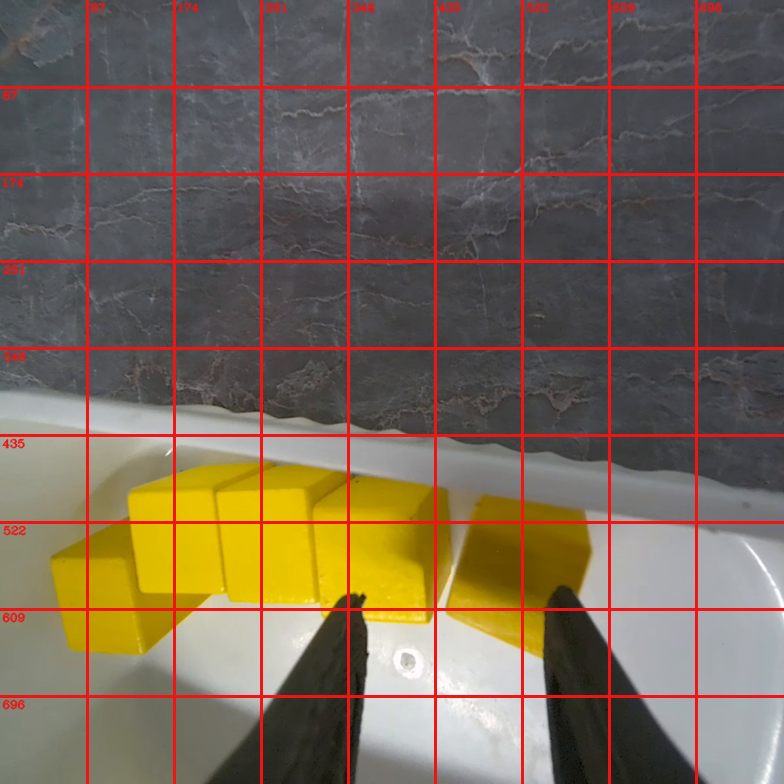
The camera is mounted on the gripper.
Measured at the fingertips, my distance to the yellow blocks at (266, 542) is 60 mm.
